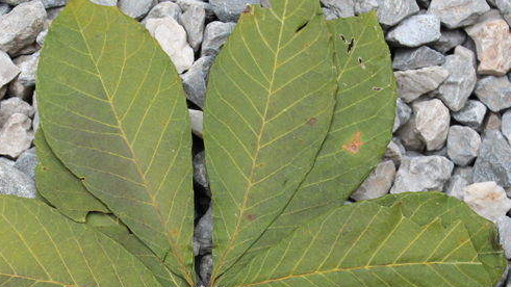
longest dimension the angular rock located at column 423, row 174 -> Around 1.1 inches
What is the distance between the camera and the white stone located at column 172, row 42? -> Around 16.0 inches
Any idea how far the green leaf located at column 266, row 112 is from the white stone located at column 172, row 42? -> Around 2.6 inches
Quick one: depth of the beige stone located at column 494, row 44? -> Around 16.5 inches
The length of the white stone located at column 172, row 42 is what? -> Around 1.1 inches
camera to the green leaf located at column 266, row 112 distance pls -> Around 14.5 inches
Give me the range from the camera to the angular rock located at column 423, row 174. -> Around 15.9 inches
